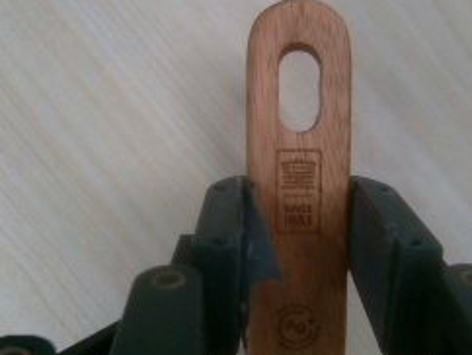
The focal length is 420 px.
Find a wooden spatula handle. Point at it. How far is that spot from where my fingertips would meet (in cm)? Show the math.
Where the fingertips would meet: at (289, 213), depth ~ 11.2 cm
Wooden spatula handle: at (299, 160), depth ~ 9.3 cm
Ahead = object depth - fingertip depth = 9.3 - 11.2 = -1.9 cm
Right of the fingertips ~ 0.1 cm
Down from the fingertips ~ -1.3 cm
Distance = sqrt(ahead**2 + right**2 + down**2) = sqrt((-1.9)**2 + 0.1**2 + (-1.3)**2) = 2.3 cm
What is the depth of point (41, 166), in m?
0.138
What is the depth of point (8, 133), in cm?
13.7
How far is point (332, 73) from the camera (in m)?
0.090
